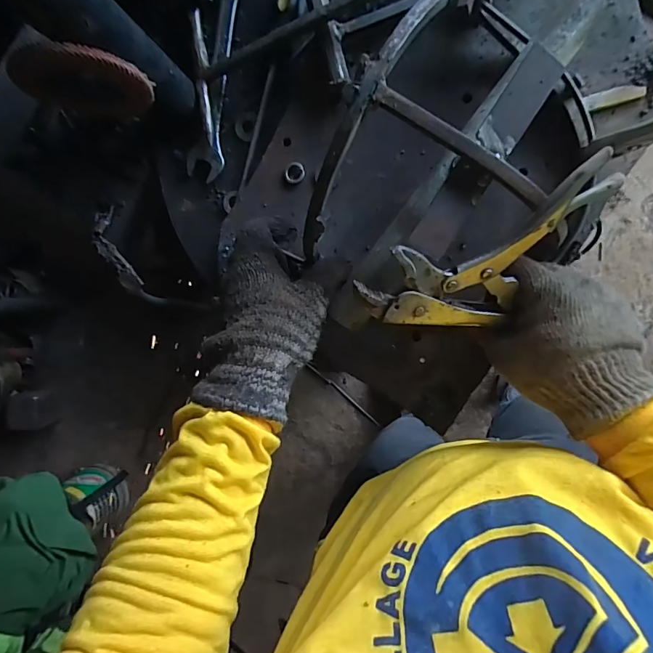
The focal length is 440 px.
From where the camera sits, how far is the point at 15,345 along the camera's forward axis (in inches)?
49.06

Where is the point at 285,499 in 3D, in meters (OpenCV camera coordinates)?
(-0.119, 0.505, 1.274)

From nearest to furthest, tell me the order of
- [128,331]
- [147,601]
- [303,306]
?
[147,601] → [303,306] → [128,331]

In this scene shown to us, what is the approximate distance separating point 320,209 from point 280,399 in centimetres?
13.7

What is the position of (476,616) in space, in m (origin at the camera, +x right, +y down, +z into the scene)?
(0.072, 0.138, 0.209)

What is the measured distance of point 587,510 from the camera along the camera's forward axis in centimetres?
25.1

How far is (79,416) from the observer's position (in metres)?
1.39

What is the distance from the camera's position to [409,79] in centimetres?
37.8

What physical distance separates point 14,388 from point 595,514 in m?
1.48

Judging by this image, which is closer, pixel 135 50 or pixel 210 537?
pixel 210 537

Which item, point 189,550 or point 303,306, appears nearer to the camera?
point 189,550

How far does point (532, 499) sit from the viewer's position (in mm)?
252

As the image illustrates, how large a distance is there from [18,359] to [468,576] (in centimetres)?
142.1

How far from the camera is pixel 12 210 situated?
118.8 centimetres

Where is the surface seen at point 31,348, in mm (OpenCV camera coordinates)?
(-882, 65, 1298)

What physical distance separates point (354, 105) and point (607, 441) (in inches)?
10.56

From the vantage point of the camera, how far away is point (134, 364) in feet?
4.87

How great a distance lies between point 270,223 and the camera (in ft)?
1.21

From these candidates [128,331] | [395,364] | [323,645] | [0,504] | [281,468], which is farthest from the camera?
[128,331]

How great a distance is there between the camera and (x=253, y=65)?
1.382ft

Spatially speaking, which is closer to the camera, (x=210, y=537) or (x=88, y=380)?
(x=210, y=537)

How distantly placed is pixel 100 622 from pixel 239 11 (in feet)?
1.66

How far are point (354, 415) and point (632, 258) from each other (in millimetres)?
827
